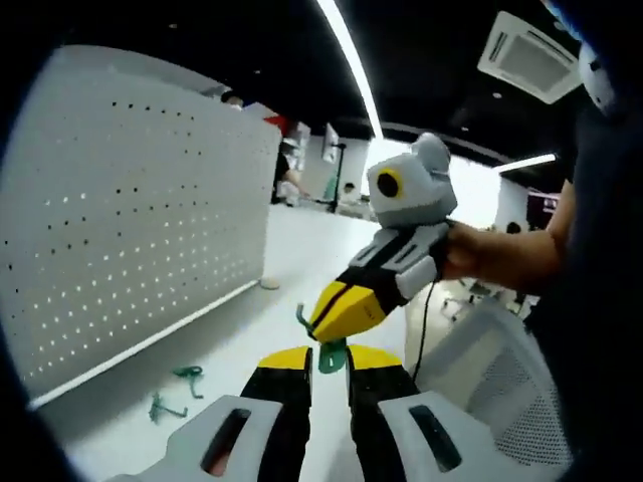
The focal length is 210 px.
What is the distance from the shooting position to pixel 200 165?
10.49 inches

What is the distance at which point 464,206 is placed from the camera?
165.68 inches

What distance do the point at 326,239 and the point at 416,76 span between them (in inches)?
115.44

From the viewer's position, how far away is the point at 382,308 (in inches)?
5.18

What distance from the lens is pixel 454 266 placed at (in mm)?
188

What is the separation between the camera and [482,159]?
12.586 ft

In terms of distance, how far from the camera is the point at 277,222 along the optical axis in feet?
4.083

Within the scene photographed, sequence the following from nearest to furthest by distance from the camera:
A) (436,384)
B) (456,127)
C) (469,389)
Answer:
(469,389)
(436,384)
(456,127)

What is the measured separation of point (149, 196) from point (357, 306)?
27.3 cm

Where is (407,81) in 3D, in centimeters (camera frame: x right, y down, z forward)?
(125.5, -250.3, 233.9)

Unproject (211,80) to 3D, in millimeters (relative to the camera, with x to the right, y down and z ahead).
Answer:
(-1672, -2446, 2090)

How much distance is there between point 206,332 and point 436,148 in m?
0.401

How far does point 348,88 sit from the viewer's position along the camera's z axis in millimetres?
2963

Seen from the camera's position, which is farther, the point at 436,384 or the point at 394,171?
the point at 436,384

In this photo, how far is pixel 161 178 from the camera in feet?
0.683

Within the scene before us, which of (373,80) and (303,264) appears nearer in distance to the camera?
(303,264)

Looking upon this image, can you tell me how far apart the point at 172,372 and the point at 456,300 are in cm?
292.0
